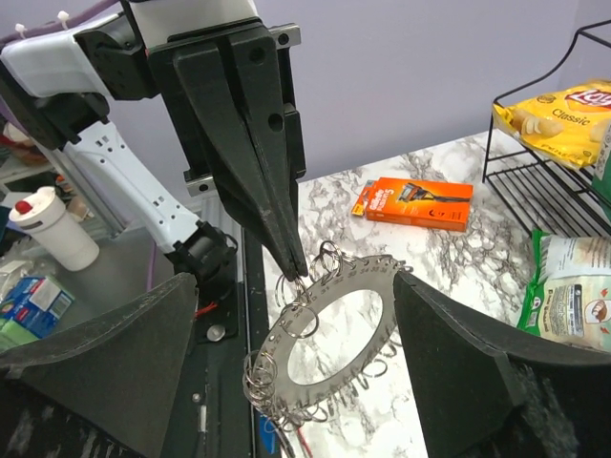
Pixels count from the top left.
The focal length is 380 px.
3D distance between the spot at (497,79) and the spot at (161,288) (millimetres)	871
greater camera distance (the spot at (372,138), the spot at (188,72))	spot at (372,138)
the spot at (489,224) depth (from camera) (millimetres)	638
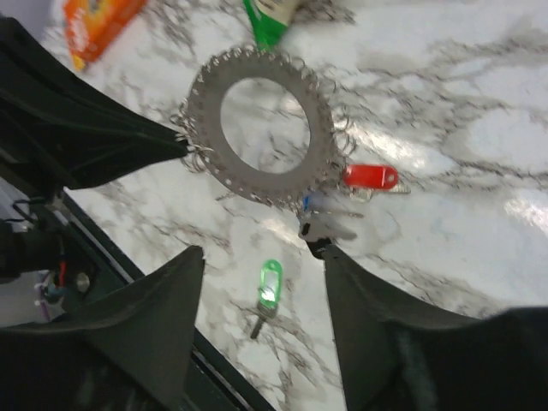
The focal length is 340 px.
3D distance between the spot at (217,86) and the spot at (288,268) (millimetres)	191
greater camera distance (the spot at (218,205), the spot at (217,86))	spot at (218,205)
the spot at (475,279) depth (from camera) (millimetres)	266
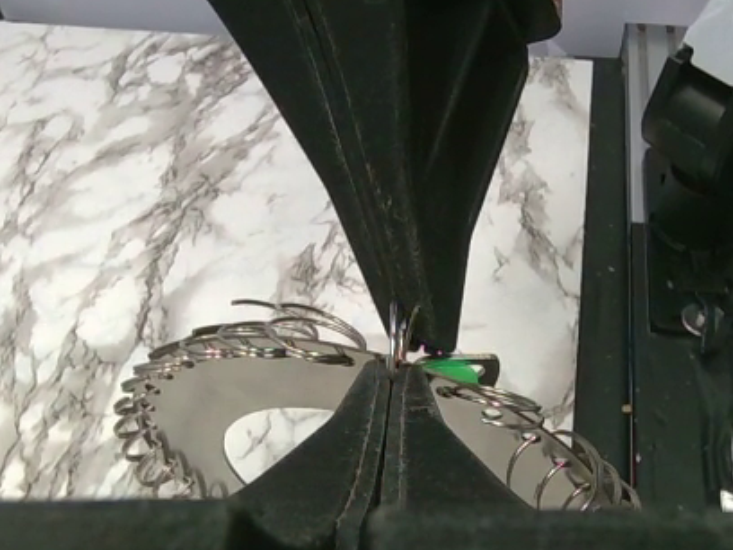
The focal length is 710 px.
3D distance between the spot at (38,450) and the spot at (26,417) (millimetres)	29
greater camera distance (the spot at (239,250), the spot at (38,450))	spot at (239,250)
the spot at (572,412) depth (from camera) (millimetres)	434
